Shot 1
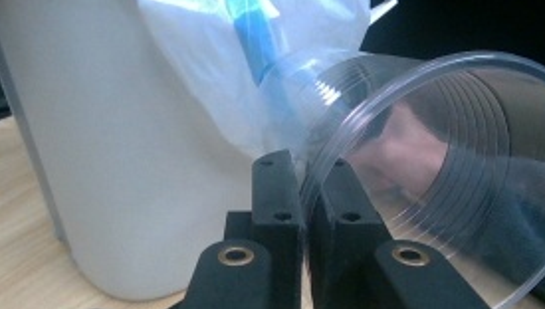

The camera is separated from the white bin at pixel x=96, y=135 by 21.9 cm.
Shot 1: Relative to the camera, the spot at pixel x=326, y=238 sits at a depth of 8.4 cm.
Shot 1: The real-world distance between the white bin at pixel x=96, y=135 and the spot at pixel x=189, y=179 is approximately 6.1 cm.
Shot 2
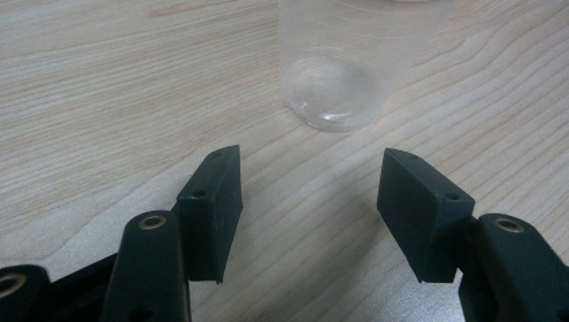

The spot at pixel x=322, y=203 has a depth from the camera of 11.1 cm.
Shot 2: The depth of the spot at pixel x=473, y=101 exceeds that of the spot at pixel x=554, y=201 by 2.5 cm.
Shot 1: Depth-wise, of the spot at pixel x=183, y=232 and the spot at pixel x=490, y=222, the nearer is the spot at pixel x=490, y=222.
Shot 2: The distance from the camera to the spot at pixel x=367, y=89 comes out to 14.0 cm.
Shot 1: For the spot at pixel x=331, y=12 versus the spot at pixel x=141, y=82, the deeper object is the spot at pixel x=331, y=12.
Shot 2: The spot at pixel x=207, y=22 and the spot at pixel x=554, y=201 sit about 18.4 cm from each other.
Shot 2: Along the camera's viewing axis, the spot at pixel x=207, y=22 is 15.9 cm out.
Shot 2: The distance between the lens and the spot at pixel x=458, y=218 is 6.9 cm.
